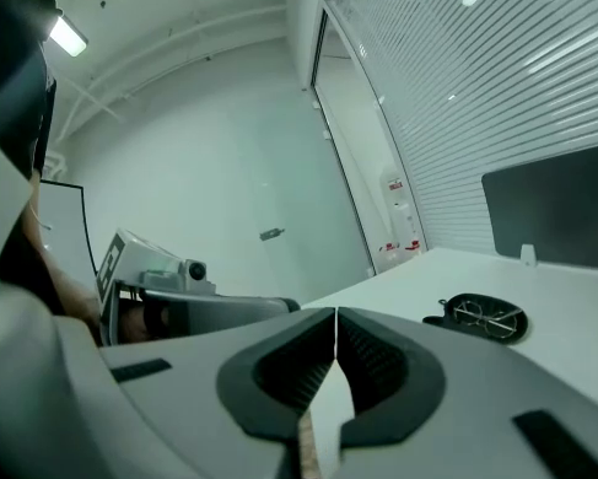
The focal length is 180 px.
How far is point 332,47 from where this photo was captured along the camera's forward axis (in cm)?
165.4

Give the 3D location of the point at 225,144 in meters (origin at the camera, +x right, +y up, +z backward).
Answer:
(-0.700, 0.845, -1.548)

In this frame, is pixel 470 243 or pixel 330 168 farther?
pixel 330 168

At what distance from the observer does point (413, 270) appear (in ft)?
1.726

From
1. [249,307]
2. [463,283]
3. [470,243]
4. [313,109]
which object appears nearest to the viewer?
[249,307]

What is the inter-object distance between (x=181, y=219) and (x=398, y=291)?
1803 millimetres

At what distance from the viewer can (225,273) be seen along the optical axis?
161.1 cm

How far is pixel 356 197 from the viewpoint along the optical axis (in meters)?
1.600

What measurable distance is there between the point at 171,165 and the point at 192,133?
0.363m

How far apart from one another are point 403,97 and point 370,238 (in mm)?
1329

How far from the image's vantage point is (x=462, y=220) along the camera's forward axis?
1.474 ft

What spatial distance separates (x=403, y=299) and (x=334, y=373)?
0.250 meters

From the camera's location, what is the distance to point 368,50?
53.6 cm

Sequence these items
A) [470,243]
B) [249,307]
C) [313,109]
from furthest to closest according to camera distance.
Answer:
[313,109] → [470,243] → [249,307]

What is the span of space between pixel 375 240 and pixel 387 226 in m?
0.218

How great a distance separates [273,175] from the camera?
1.541m

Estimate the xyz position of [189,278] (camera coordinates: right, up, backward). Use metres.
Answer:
(-0.107, -0.039, -0.174)

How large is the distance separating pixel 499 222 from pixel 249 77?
2283 mm

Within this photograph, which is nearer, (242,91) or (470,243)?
(470,243)

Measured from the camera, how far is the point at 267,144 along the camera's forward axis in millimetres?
1529

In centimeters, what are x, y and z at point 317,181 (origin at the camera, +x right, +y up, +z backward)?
(14.9, 49.8, -152.3)

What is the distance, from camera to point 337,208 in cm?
152.7
